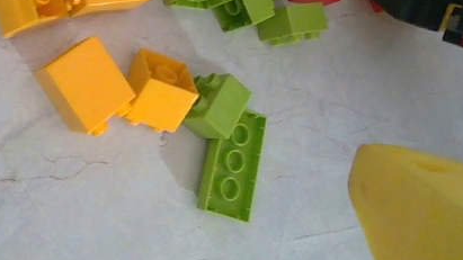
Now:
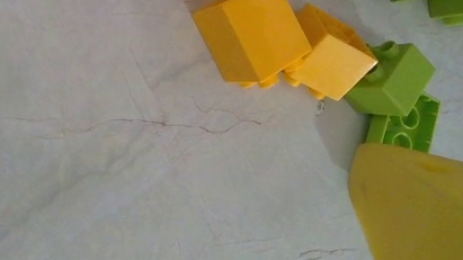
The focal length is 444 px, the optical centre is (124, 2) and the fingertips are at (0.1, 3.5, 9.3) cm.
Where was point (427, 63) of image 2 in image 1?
[243, 89]
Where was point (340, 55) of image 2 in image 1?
[165, 95]
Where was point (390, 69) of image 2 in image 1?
[212, 99]
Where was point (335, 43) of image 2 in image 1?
[158, 85]
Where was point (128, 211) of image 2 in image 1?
out of view
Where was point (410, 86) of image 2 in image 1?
[228, 111]
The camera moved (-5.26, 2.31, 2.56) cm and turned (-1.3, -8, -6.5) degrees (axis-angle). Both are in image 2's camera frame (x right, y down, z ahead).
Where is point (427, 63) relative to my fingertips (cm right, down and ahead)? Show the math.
Match in image 1: (243, 89)
Lens distortion: small
Corrected for the turn = (243, 89) rotated by (1.3, 8, 6.5) degrees = (301, 100)
Disparity in x = 301 − 427 = -126 px
Pixels from centre = 301 − 124 = 177 px
Depth = (focal length × move right − pixels from centre × move ahead) / disparity = (444 × (-5.26) − 177 × 2.56) / (-126) = (-2335.44 − 453.12) / (-126) = -2788.56 / (-126) = 22.1 cm
Right of the camera ≈ 15.3 cm
Down from the camera ≈ 3.1 cm
Offset = (right, down, depth) − fingertips = (15.3, 3.1, 22.1) − (0.1, 3.5, 9.3) = (15.2, -0.4, 12.8) cm
Between the fingers? no
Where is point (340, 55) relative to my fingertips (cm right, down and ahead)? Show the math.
Match in image 1: (165, 95)
Lens distortion: small
Corrected for the turn = (165, 95) rotated by (1.3, 8, 6.5) degrees = (218, 94)
Disparity in x = 218 − 340 = -122 px
Pixels from centre = 218 − 124 = 94 px
Depth = (focal length × move right − pixels from centre × move ahead) / disparity = (444 × (-5.26) − 94 × 2.56) / (-122) = (-2335.44 − 240.64) / (-122) = -2576.08 / (-122) = 21.1 cm
Right of the camera = (x − centre x) × depth / focal length = (340 − 124) × 21.1 / 444 = 10.3 cm
Down from the camera = (y − centre y) × depth / focal length = (55 − 2) × 21.1 / 444 = 2.5 cm
Offset = (right, down, depth) − fingertips = (10.3, 2.5, 21.1) − (0.1, 3.5, 9.3) = (10.2, -1.0, 11.8) cm
Between the fingers? no
